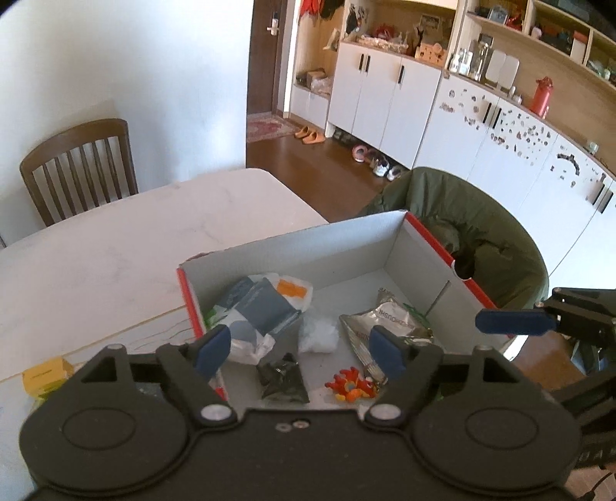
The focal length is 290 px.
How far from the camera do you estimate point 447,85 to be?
1374 millimetres

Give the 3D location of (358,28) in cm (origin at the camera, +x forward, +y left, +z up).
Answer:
(178.7, -47.0, 197.1)

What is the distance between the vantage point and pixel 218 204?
48.1cm

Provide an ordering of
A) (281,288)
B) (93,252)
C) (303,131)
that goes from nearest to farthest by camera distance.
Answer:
1. (281,288)
2. (93,252)
3. (303,131)

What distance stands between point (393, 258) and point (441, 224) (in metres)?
0.337

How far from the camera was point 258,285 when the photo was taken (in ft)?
0.916

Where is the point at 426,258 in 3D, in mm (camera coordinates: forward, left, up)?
(330, -151, 5)

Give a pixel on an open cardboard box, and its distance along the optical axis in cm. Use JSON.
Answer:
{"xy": [308, 251], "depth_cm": 31.4}

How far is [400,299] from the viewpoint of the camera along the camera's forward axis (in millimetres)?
380

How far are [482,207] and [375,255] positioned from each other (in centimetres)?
39.1

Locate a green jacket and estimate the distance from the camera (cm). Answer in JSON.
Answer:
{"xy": [462, 216], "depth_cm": 60.3}

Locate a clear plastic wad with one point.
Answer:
(318,333)

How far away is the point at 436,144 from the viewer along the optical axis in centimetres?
164.3

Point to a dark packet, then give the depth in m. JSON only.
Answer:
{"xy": [283, 380], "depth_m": 0.265}

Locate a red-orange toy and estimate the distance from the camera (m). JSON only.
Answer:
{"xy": [352, 387], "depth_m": 0.275}

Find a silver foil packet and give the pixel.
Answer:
(389,320)

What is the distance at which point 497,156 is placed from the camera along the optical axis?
1.315 metres

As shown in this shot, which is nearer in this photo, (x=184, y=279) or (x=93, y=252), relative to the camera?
(x=184, y=279)

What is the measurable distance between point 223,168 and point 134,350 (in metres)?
1.181

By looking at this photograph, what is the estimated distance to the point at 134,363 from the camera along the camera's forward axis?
0.080 metres

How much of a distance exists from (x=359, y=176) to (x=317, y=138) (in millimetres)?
640

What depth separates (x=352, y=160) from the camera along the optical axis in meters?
2.298

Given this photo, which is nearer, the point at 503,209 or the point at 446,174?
the point at 503,209
